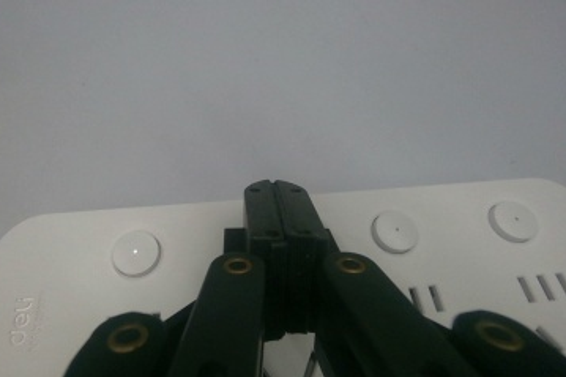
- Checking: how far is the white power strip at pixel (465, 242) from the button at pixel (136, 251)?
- Taking depth into account, the white power strip at pixel (465, 242) and the button at pixel (136, 251) are 104 millimeters apart.
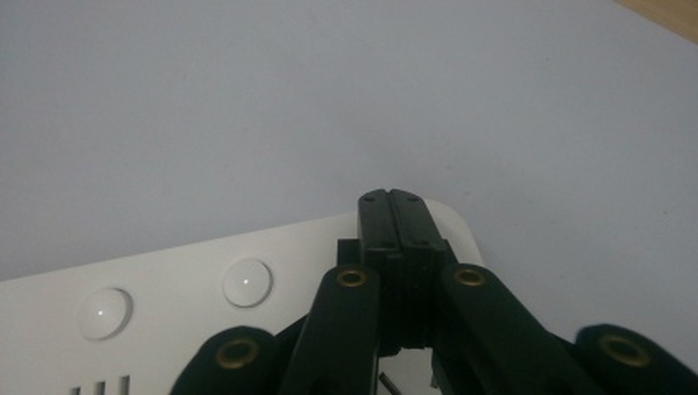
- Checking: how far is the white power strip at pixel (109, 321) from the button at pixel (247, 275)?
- Taking depth into account, the white power strip at pixel (109, 321) and the button at pixel (247, 275) are 40 millimeters apart.
